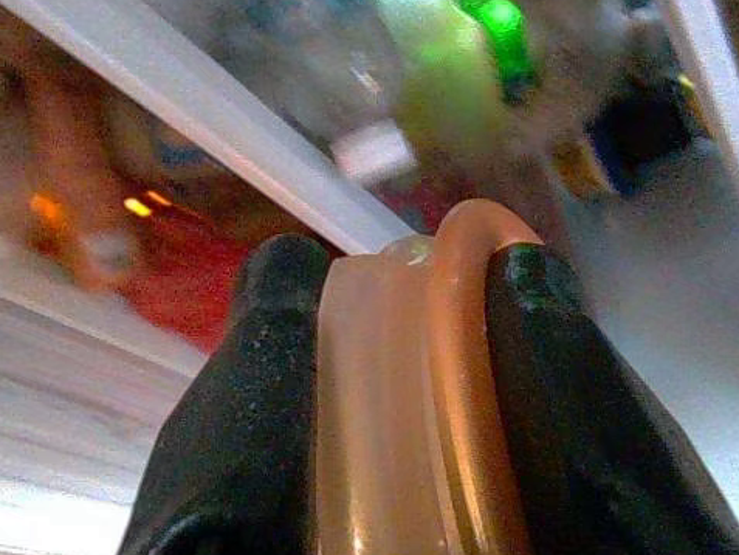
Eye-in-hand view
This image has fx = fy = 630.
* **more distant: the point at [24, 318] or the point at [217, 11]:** point at [24, 318]
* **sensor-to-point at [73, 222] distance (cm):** 35.9
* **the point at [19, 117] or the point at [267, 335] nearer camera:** point at [267, 335]
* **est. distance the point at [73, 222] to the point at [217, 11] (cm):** 17.7
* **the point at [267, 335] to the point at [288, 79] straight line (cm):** 20.3
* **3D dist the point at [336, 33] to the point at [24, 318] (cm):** 31.0
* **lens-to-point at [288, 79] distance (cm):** 25.6
